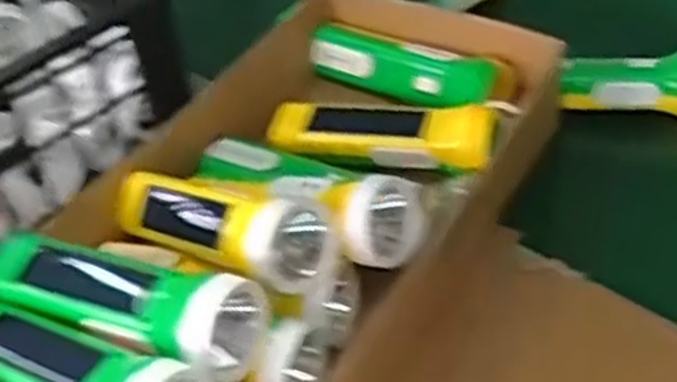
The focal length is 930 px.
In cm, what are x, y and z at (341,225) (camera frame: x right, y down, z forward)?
(0.2, 2.0, 52.7)

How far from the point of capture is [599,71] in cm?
70.8

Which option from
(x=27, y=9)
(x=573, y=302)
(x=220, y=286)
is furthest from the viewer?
(x=27, y=9)

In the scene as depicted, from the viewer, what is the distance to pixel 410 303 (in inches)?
20.45

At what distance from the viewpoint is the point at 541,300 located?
0.57 metres

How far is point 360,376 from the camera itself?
1.659 ft

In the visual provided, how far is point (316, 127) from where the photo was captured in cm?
68.0

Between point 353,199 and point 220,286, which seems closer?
point 220,286

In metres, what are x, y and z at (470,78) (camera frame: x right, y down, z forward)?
(0.098, -0.084, 0.681)

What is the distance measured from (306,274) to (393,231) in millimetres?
62

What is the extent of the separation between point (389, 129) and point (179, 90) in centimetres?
16.3

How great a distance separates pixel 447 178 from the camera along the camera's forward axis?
64.6cm

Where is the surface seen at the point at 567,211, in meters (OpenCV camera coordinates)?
(0.181, 0.016, 0.726)

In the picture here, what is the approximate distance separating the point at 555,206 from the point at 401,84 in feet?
0.51

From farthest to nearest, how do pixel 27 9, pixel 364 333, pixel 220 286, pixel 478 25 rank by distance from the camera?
pixel 27 9
pixel 478 25
pixel 364 333
pixel 220 286

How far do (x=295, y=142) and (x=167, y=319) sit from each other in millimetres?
235

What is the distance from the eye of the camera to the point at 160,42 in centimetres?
67.7

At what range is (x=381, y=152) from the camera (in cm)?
65.8

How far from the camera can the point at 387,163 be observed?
0.66 meters

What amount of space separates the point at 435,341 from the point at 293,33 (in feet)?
1.03

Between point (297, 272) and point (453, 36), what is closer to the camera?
point (297, 272)
